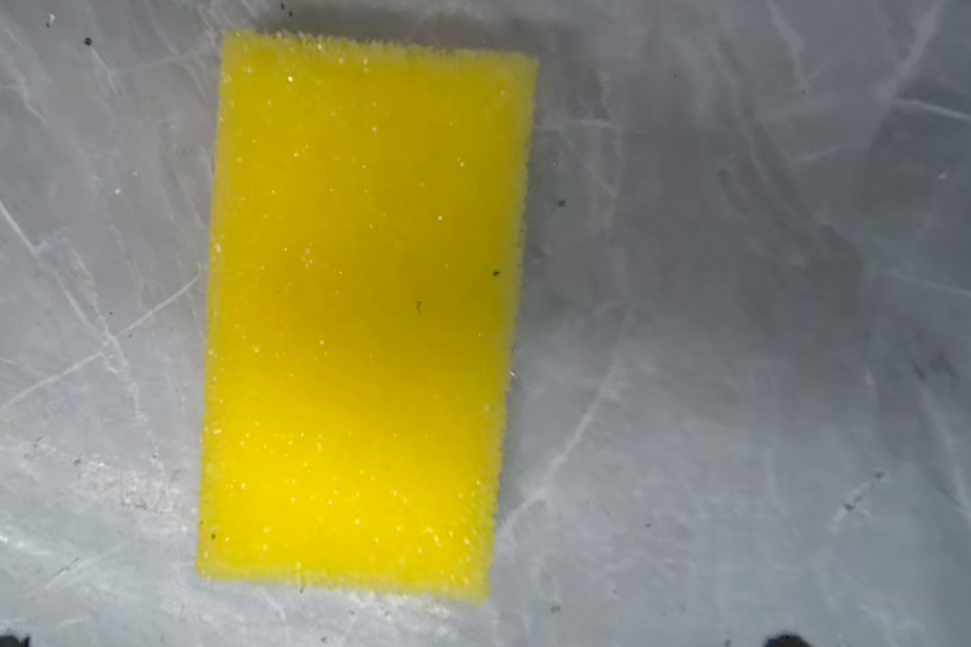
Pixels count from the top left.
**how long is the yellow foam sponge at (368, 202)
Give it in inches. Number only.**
4.6

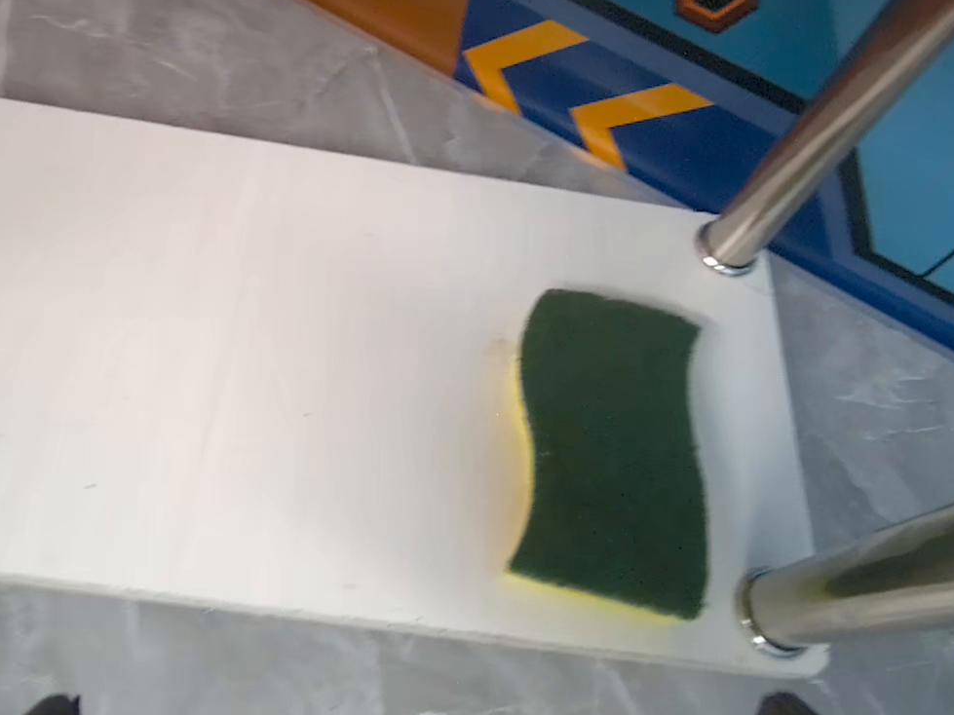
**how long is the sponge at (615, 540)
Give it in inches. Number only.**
4.3

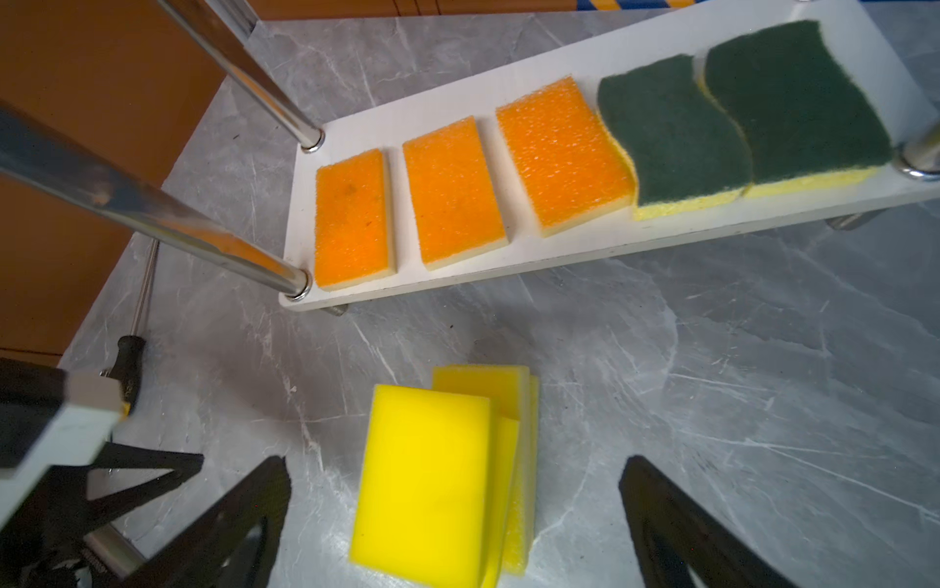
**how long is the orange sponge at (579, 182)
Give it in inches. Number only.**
4.6

